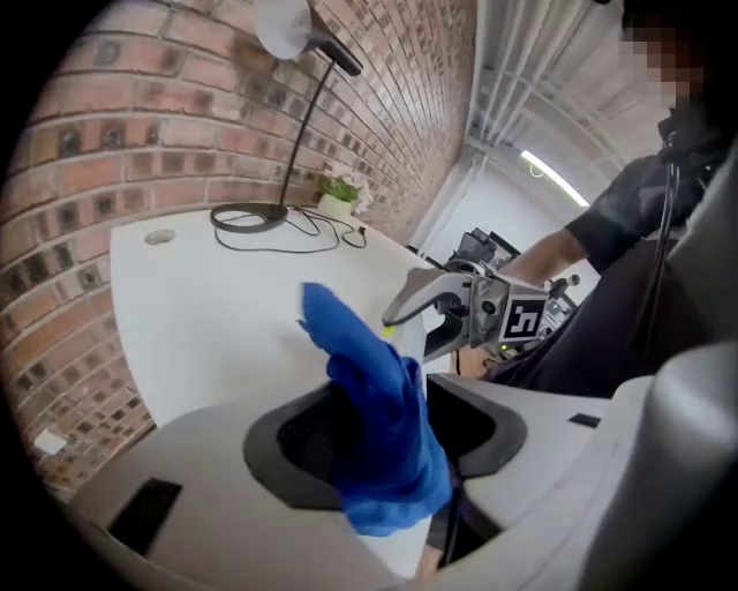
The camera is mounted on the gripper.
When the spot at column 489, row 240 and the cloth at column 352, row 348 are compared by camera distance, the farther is the spot at column 489, row 240.
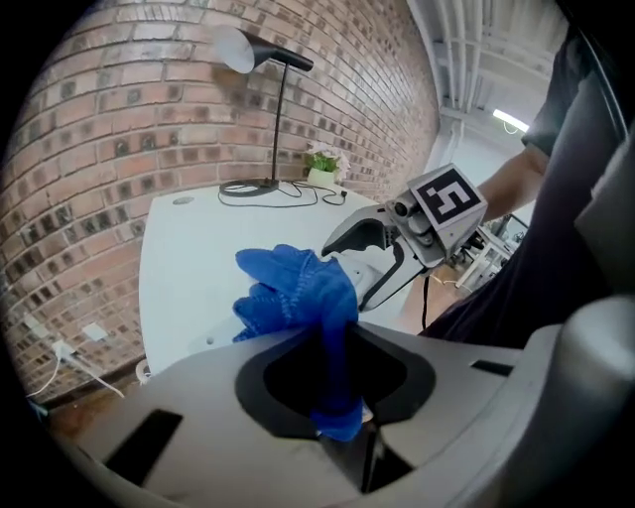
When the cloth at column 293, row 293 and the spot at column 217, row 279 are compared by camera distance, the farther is the spot at column 217, row 279.
